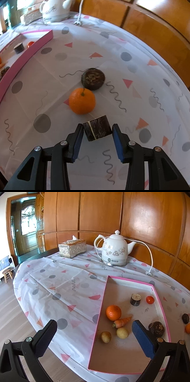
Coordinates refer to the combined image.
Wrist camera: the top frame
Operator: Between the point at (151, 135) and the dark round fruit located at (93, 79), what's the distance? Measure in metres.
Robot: Approximately 0.161 m
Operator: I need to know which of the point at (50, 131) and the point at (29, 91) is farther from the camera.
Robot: The point at (29, 91)
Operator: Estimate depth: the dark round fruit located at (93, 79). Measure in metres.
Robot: Approximately 0.154 m
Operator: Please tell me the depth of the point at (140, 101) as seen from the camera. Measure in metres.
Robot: Approximately 0.176 m
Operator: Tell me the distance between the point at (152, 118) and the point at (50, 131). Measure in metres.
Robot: Approximately 0.201 m
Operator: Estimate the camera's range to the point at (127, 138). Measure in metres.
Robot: Approximately 0.080 m
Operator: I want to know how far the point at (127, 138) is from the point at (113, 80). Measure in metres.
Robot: Approximately 0.130 m
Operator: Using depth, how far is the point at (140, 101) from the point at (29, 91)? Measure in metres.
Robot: Approximately 0.228 m
